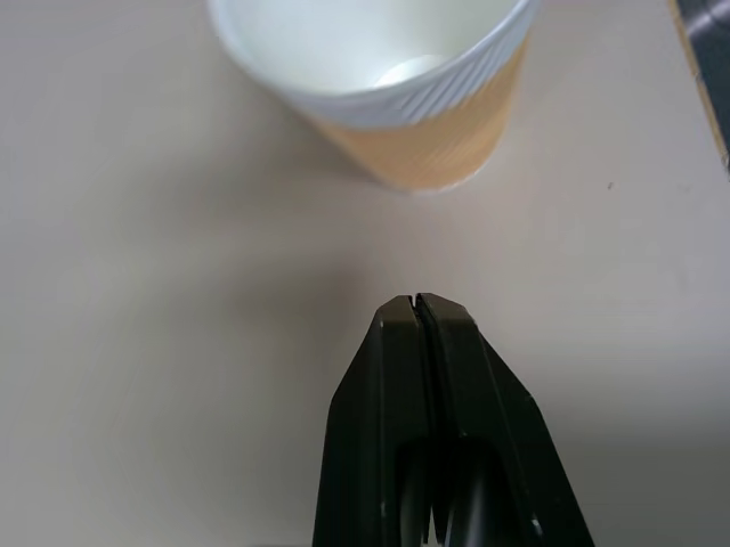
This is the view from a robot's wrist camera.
Of the cup seen at <387, 91> and pixel <665, 50>, is the latter farther from the camera? (Y/N)
Y
Of pixel <411, 299> and pixel <339, 267>, is the latter farther from the camera? (Y/N)
Y
Of pixel <468, 419> and pixel <611, 220>, is the latter farther from the camera? (Y/N)
Y
